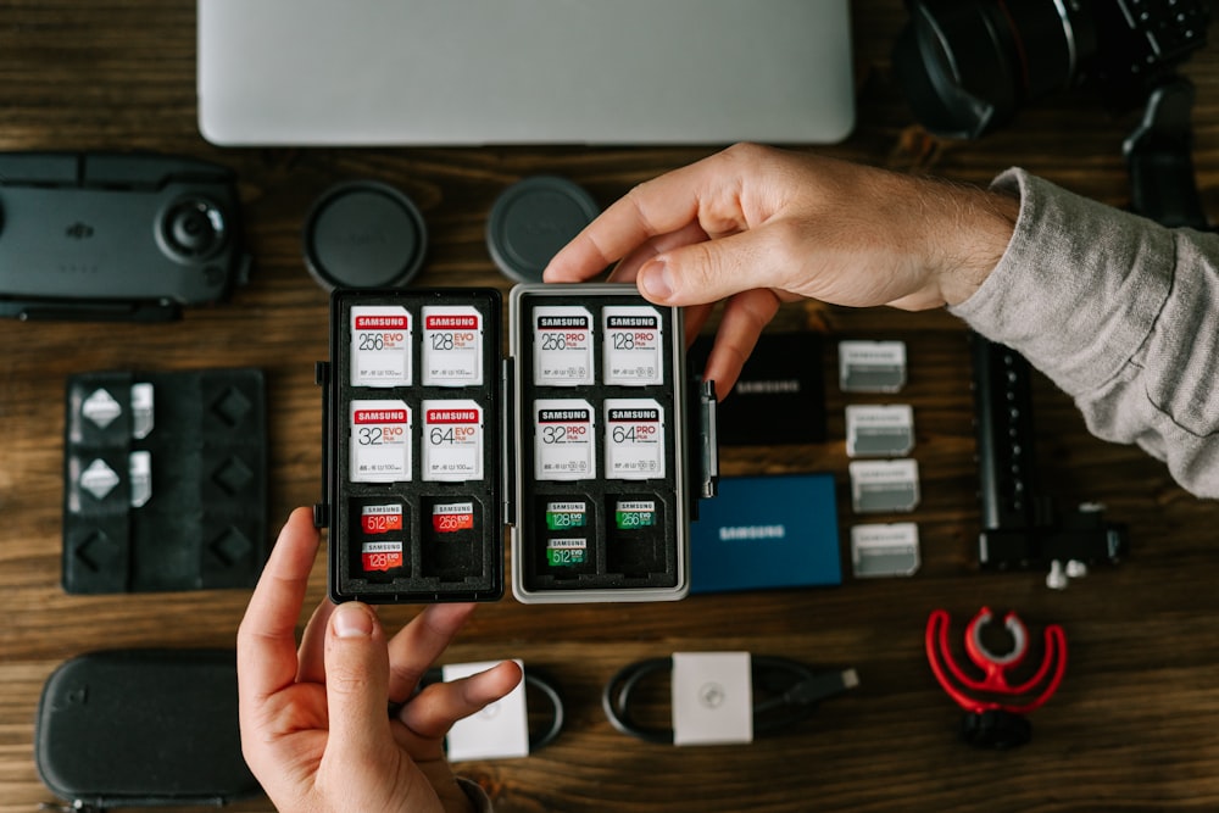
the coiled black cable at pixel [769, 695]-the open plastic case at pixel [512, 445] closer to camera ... the open plastic case
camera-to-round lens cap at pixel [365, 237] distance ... 66.9 centimeters
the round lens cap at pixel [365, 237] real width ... 6.2 centimeters
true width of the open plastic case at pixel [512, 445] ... 16.3 centimeters
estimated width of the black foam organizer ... 10.3 centimeters
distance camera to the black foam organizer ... 65.7 centimeters
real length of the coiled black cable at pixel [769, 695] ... 12.8 centimeters
